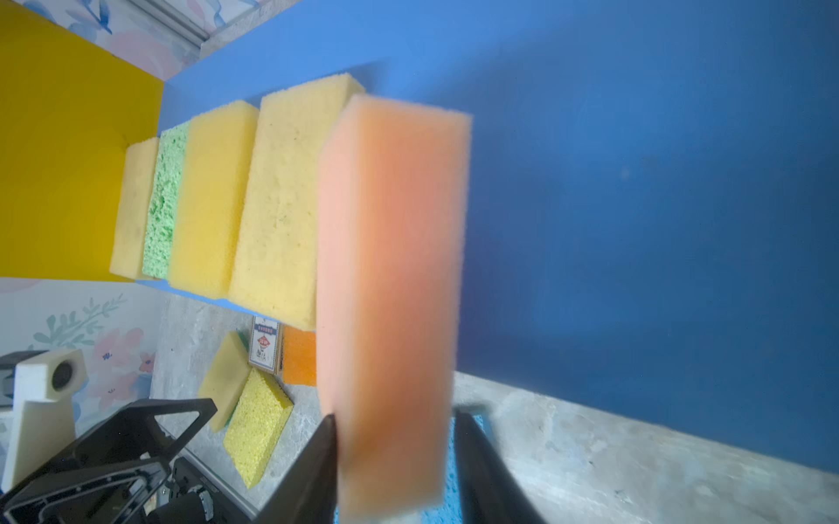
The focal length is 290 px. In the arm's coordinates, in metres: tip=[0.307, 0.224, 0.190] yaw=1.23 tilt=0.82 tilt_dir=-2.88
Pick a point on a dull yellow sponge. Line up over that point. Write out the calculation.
Dull yellow sponge: at (224, 378)
Going straight down, the gripper lands at: (394, 429)
Error right in the picture ~ -0.371 m
Error up in the picture ~ -0.042 m, ignoring height (the point only appears above the landing spot because of the viewpoint)
Picture right, in the arm's axes = (cos(yaw), sin(yaw)) = (cos(1.23), sin(1.23)) = (0.334, 0.942)
Picture up, in the arm's axes = (-sin(yaw), cos(yaw)) = (-0.942, 0.334)
Move = error right * picture right + error up * picture up = -0.371 * (0.334, 0.942) + (-0.042) * (-0.942, 0.334) = (-0.084, -0.364) m
Goal = tip + move = (0.307, 0.224) + (-0.084, -0.364) = (0.223, -0.140) m
Distance to move = sqrt((-0.084)**2 + (-0.364)**2) = 0.374 m
Lined up before moving (within 0.02 m)? 0.374 >= 0.02, so no
